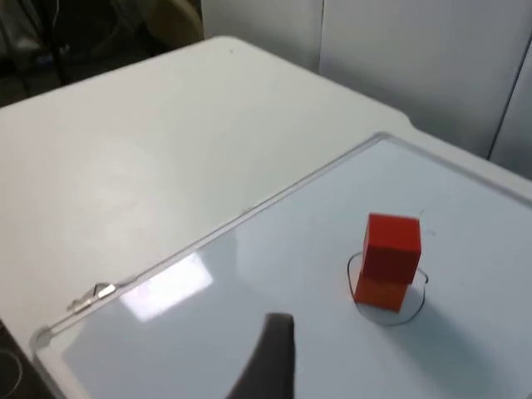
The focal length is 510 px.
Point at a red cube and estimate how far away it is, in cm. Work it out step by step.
Pixel: (392, 240)
Endpoints: (388, 282), (396, 216)
Size in the image = √((396 − 388)² + (282 − 216)²) = 66 px
Actual size ≈ 6.5 cm
Depth = focal length × actual size / size in the image = 510 × 6.5 / 66 = 50.2 cm
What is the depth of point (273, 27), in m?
1.090
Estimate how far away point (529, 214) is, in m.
0.663
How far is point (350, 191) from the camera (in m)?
0.698
